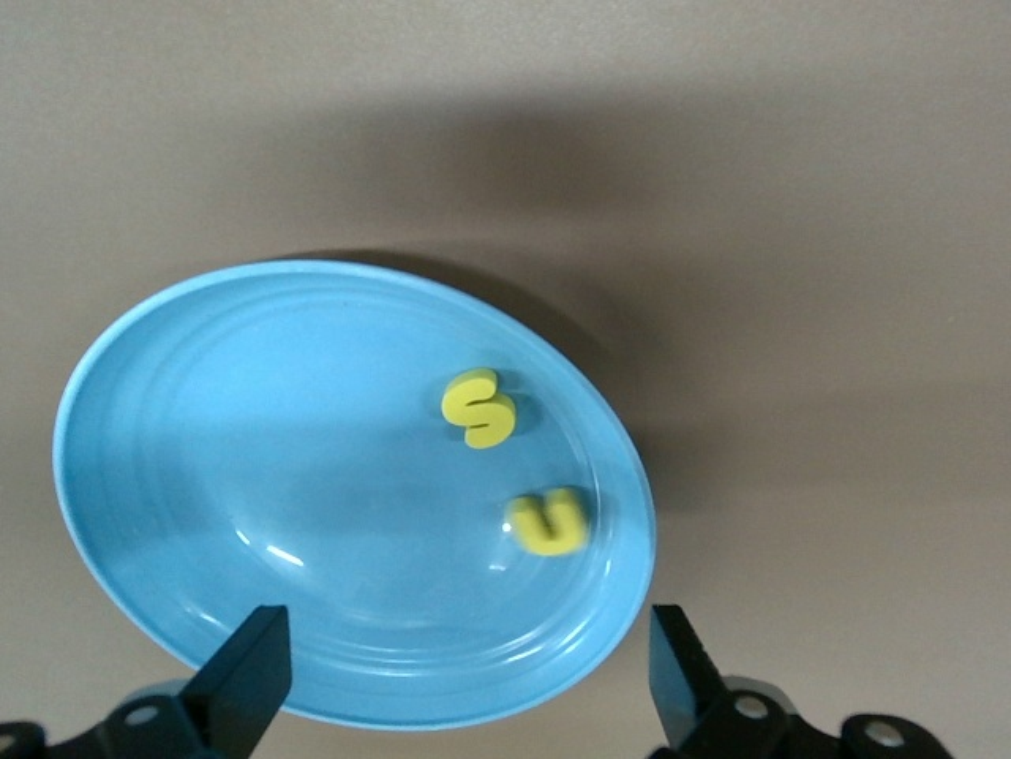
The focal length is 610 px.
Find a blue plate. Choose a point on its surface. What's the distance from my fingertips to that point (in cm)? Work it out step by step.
Where the fingertips would meet: pixel (472, 618), depth ≈ 16.4 cm
Blue plate: pixel (258, 449), depth ≈ 20.9 cm
Ahead = object depth - fingertip depth = 20.9 - 16.4 = 4.5 cm
Right of the fingertips ≈ -7.6 cm
Down from the fingertips ≈ -4.1 cm
Total distance = sqrt(ahead^2 + right^2 + down^2) = sqrt(4.5^2 + (-7.6)^2 + (-4.1)^2) = 9.7 cm
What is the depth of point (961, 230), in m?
0.169
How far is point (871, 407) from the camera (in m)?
0.197
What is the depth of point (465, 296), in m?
0.159
